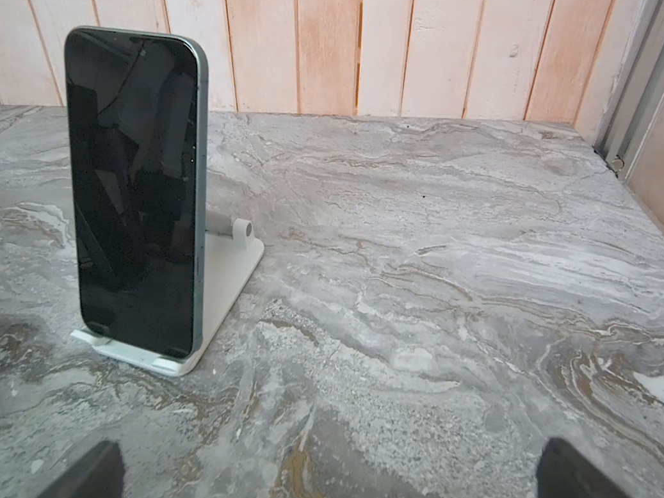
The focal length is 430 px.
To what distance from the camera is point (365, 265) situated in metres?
0.302

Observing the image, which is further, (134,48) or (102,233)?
(102,233)

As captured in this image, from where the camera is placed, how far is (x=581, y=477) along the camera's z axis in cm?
8.6

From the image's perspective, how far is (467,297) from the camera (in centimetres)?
28.2

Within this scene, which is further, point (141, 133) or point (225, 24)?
point (225, 24)

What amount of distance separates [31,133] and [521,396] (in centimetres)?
50.7

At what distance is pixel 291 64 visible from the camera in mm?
457

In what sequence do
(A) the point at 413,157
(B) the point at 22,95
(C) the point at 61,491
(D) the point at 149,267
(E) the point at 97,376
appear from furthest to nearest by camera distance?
(B) the point at 22,95 → (A) the point at 413,157 → (E) the point at 97,376 → (D) the point at 149,267 → (C) the point at 61,491

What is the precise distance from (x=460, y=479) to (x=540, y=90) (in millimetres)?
399

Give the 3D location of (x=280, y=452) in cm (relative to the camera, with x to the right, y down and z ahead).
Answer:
(-2.5, 8.9, 21.0)

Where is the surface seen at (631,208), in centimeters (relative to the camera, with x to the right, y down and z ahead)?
(24.7, -3.3, 35.7)

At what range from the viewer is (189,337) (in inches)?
8.64

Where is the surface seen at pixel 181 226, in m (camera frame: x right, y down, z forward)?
(-0.071, -0.011, 0.201)

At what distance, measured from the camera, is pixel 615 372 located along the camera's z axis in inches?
9.60

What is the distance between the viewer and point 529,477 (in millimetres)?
204

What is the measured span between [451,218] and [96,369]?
261mm

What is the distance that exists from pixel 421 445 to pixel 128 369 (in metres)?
0.160

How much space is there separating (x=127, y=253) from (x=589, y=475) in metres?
0.202

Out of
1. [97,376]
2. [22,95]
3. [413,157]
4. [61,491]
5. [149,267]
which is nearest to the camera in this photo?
[61,491]

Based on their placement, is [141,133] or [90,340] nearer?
[141,133]

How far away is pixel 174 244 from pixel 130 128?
5.4cm

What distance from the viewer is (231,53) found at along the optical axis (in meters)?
0.455

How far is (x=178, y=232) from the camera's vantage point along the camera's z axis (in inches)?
7.98
